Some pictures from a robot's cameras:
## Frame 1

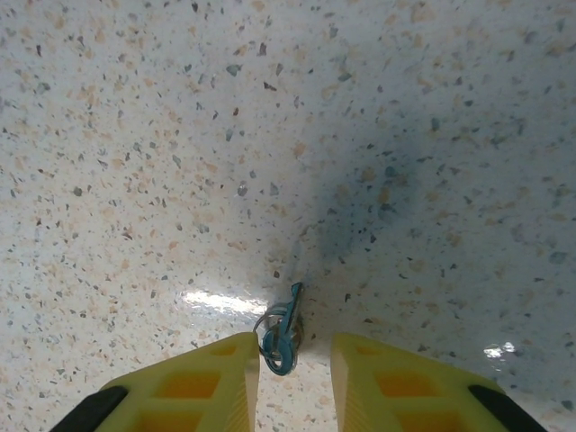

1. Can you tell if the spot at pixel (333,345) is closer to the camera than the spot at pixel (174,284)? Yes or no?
Yes
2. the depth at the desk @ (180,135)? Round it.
4 inches
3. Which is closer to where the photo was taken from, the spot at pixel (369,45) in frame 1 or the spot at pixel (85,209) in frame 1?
The spot at pixel (369,45) in frame 1
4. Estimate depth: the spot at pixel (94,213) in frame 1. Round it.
5 inches
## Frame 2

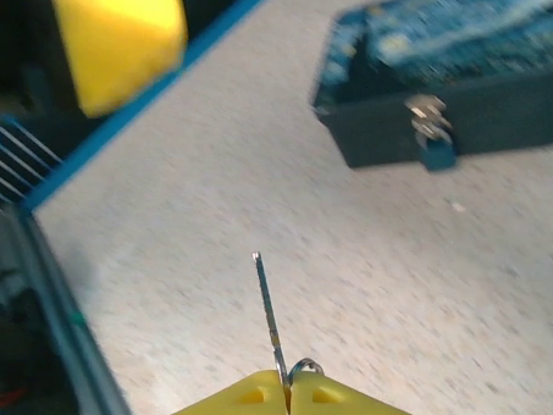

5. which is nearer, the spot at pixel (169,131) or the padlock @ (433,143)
The padlock @ (433,143)
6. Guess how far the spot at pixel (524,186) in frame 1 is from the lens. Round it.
3 inches
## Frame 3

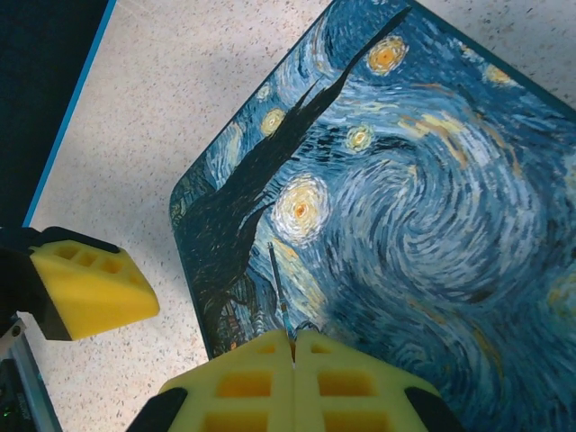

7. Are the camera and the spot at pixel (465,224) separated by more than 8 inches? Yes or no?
No
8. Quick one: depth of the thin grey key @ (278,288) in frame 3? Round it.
5 inches
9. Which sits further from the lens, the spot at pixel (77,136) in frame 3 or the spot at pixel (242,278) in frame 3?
The spot at pixel (77,136) in frame 3
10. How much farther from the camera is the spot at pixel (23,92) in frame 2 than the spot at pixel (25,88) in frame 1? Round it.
3 inches
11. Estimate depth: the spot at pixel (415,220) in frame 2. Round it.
14 inches
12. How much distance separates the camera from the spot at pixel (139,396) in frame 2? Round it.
15 inches
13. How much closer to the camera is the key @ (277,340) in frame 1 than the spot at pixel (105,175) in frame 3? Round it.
12 inches
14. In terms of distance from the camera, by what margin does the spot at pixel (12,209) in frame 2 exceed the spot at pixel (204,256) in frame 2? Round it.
10 inches
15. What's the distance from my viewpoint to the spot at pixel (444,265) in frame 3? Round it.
3 inches
